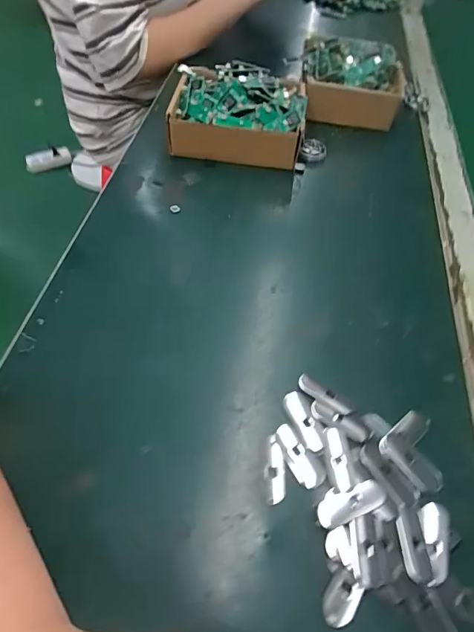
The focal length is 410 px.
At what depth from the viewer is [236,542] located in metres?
0.288

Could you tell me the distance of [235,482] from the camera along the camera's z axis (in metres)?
0.310

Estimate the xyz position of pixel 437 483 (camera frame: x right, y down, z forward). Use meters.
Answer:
(0.151, 0.127, 0.313)

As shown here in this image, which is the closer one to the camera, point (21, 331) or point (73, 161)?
point (21, 331)

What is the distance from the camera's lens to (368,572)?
27.2cm

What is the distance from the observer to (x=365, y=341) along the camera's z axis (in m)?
0.382

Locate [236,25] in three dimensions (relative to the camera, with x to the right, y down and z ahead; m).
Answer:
(-0.001, -0.514, 0.734)

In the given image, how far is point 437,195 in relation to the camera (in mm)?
508

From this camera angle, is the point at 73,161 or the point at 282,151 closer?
the point at 282,151

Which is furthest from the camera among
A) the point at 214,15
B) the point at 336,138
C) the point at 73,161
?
the point at 73,161

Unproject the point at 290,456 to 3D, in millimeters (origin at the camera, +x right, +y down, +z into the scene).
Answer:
(41, 108, 318)

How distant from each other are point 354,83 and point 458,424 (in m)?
0.471

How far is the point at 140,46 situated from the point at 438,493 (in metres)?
0.682

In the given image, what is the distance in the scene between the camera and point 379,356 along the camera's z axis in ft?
1.226

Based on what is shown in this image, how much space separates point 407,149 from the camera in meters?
0.569

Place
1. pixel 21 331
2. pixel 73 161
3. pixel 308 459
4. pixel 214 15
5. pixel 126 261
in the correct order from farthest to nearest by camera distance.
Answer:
pixel 73 161, pixel 214 15, pixel 126 261, pixel 21 331, pixel 308 459

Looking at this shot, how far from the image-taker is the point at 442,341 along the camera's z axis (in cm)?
38.9

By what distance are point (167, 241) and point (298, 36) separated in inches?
25.28

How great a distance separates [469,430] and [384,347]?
0.095 meters

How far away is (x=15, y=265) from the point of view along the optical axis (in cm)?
134.3

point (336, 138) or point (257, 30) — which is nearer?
point (336, 138)

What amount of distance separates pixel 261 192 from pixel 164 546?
38.5 cm

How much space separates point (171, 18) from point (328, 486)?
761mm
